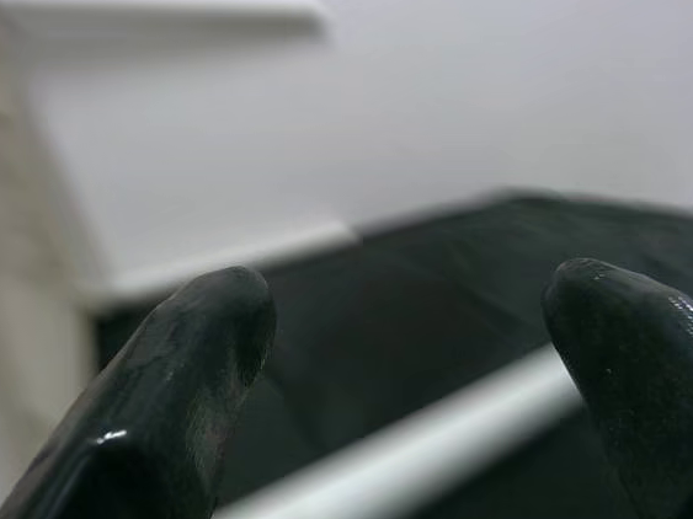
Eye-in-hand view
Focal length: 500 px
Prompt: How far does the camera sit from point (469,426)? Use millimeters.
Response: 318

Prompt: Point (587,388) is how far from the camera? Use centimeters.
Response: 8.5

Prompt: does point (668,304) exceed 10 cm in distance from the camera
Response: No

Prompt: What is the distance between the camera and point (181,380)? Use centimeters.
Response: 6.4

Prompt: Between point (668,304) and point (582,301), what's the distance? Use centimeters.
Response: 1.6

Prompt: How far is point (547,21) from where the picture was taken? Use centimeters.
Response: 83.6

